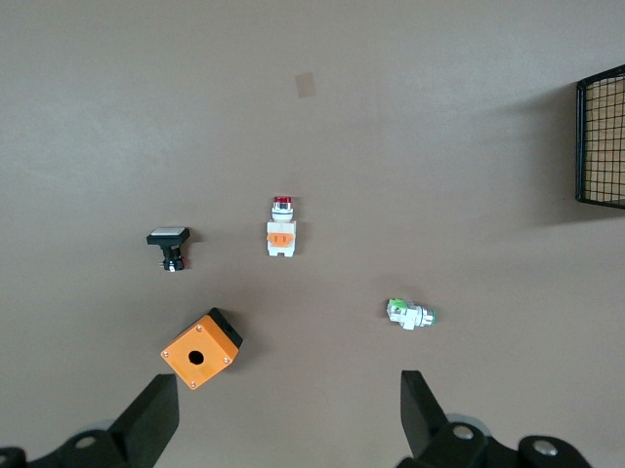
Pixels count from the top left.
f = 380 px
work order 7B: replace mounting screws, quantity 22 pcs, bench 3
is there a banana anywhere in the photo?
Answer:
no, there's no banana in view.
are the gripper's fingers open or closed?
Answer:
they're open, with a wide gap between them.
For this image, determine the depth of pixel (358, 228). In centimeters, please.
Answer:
53.8 centimetres
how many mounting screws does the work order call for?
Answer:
22 pcs
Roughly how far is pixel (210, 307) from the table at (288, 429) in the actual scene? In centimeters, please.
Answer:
23.9 centimetres
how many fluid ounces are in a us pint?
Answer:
16 fluid ounces
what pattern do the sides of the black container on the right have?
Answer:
a wire grid
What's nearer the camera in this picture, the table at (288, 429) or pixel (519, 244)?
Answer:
Pixel (519, 244)
